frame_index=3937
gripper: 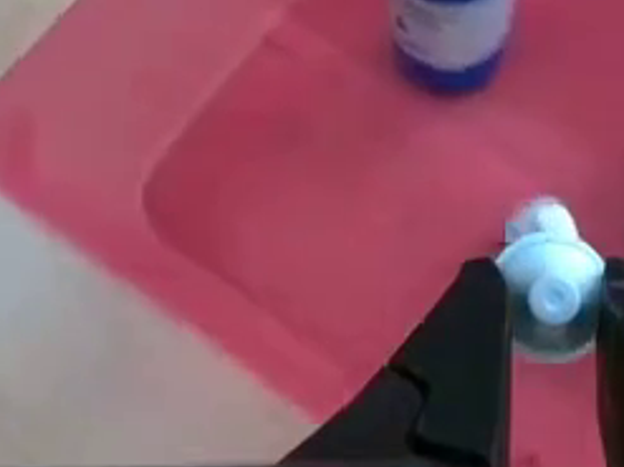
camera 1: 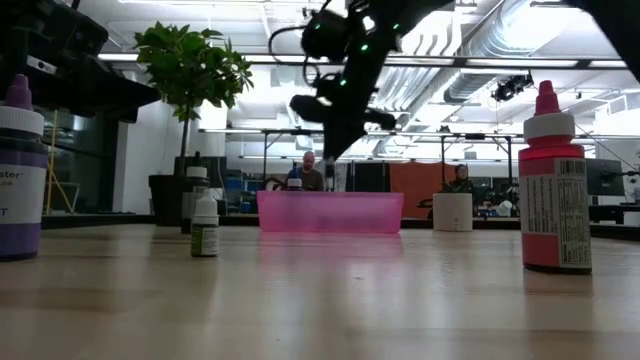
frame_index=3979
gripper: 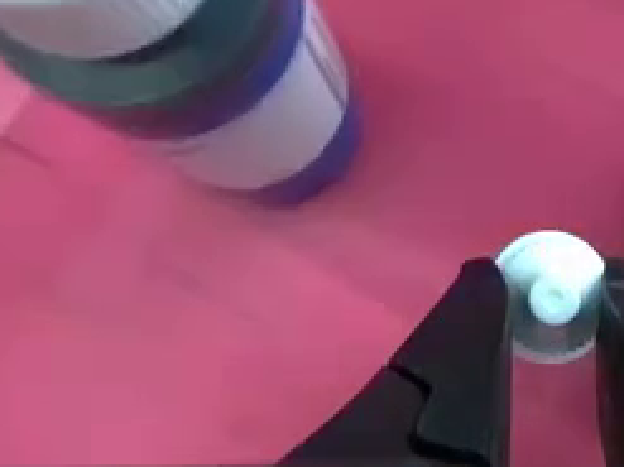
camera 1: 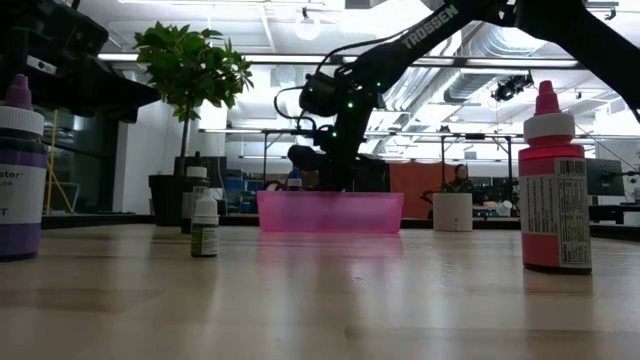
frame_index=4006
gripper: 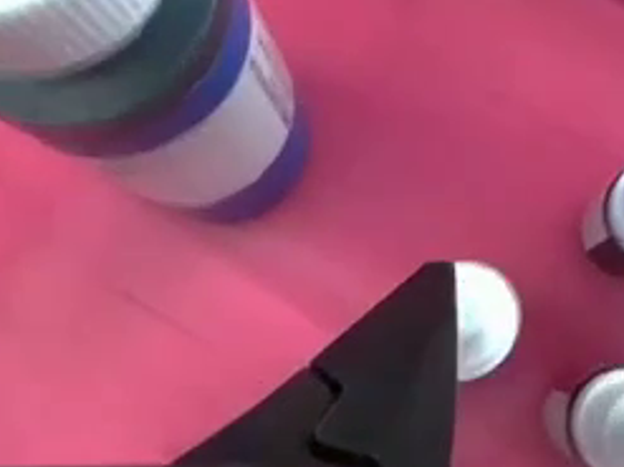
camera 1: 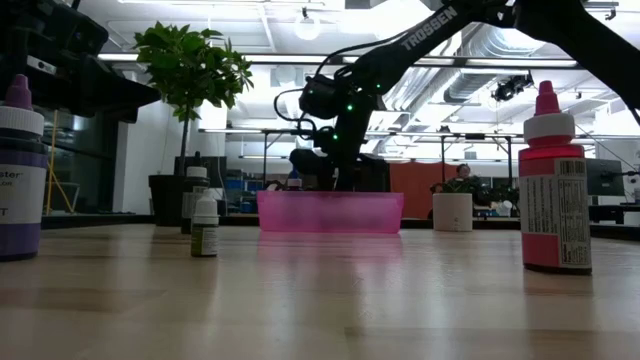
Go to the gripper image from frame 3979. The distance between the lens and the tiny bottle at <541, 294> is 3.8 inches.
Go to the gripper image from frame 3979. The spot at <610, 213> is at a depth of 6.1 inches.
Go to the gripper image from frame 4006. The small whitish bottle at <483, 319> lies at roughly 4.7 inches from the camera.
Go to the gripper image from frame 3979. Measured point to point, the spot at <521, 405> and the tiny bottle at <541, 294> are 2.5 inches apart.
